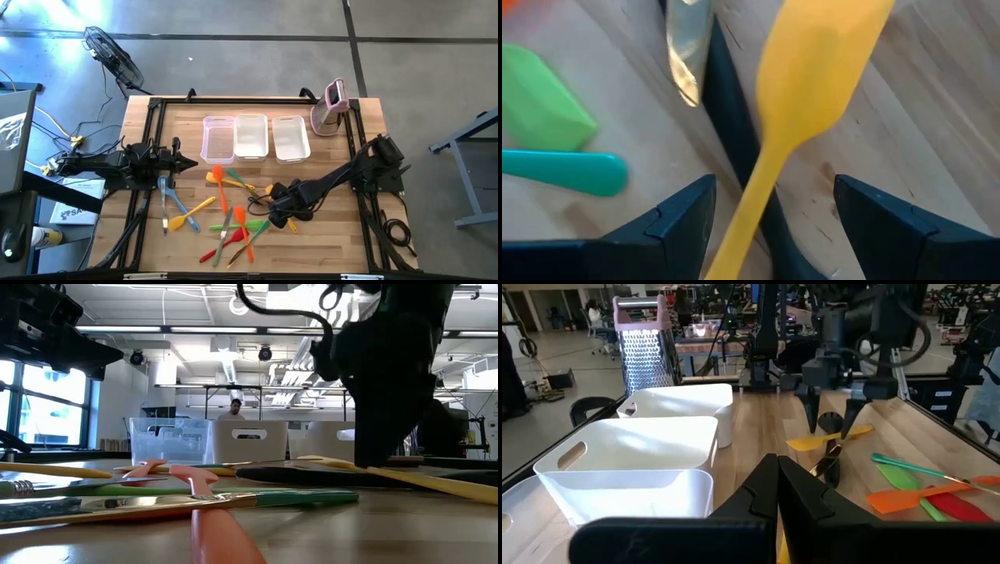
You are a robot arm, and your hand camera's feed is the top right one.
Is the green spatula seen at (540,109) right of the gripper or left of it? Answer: left
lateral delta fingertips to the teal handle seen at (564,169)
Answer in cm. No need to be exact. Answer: left 11 cm
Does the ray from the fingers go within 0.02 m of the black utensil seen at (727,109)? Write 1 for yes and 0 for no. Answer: 0
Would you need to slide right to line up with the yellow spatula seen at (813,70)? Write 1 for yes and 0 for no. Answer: 1
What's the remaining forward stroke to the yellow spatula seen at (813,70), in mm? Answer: 8 mm
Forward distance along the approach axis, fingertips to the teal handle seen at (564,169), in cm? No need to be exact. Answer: 2 cm
